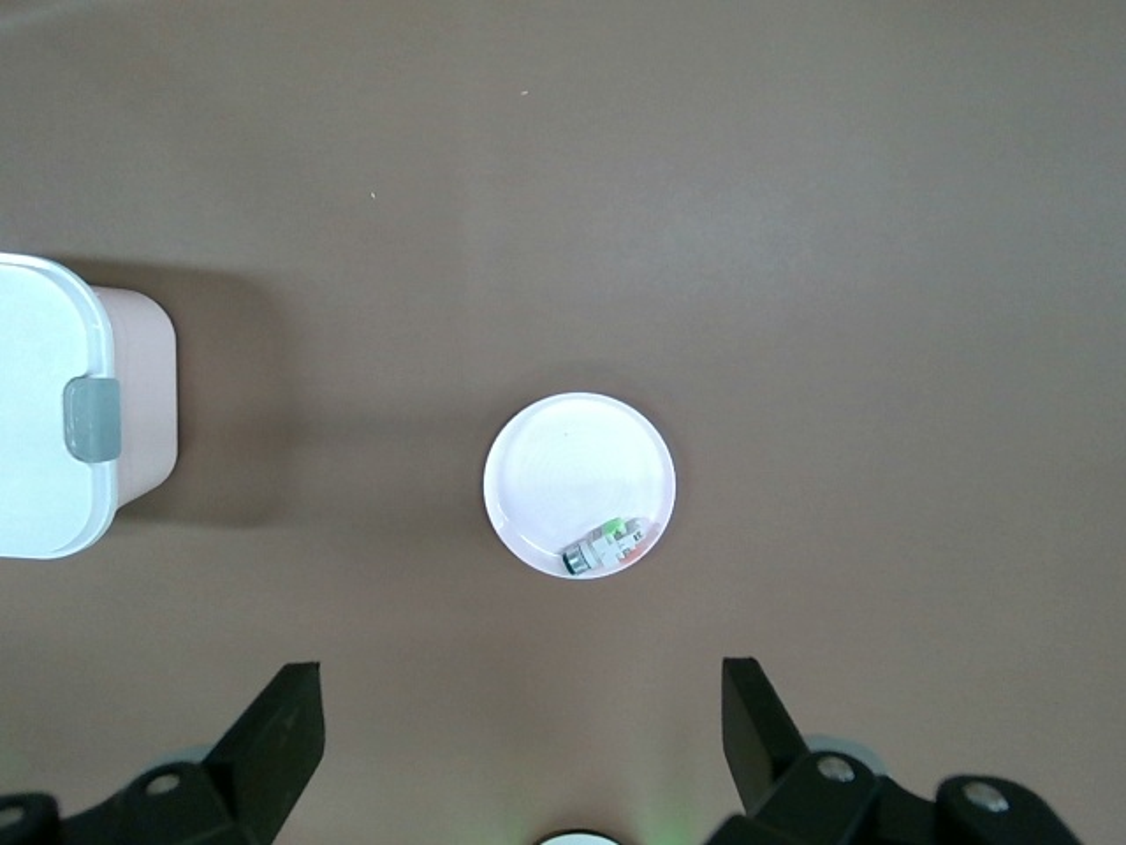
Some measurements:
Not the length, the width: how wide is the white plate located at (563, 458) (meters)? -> 0.184 meters or so.
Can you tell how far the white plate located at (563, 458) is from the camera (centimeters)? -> It's 66.5 centimeters away.
